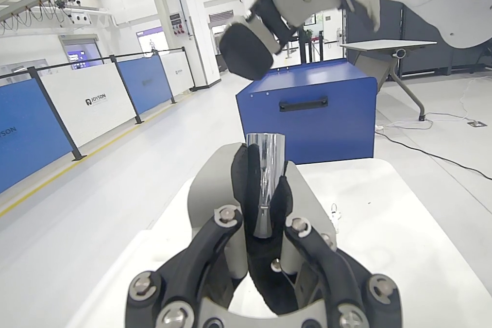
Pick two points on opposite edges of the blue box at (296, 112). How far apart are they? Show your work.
Actual size ≈ 39.9 cm
Edge pixels: (241, 118), (374, 106)
Size in the image = √((374 − 241)² + (118 − 106)²) = 134 px
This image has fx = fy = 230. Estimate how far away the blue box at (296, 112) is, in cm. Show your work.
Depth = focal length × actual size / size in the image = 230 × 39.9 / 134 = 68.5 cm
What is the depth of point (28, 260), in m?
1.408
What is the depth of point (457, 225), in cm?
113.5
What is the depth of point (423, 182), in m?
1.477
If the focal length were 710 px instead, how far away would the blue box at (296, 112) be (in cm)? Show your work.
Depth = focal length × actual size / size in the image = 710 × 39.9 / 134 = 211.4 cm
